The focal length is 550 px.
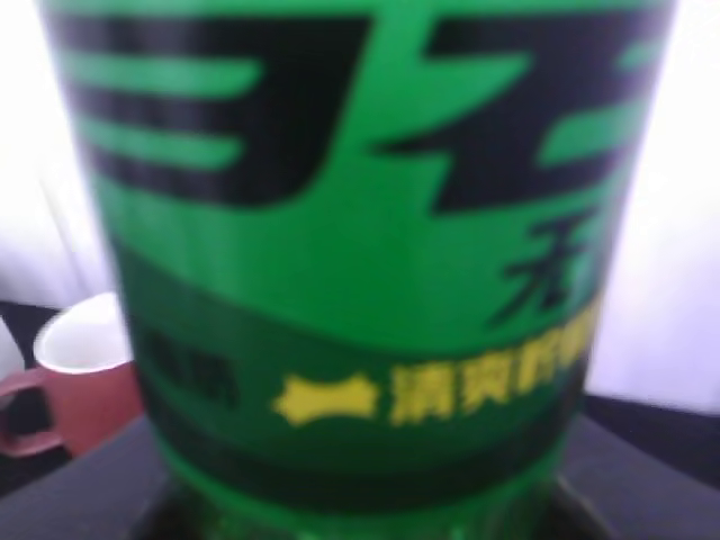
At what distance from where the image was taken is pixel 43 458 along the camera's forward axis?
31.6 cm
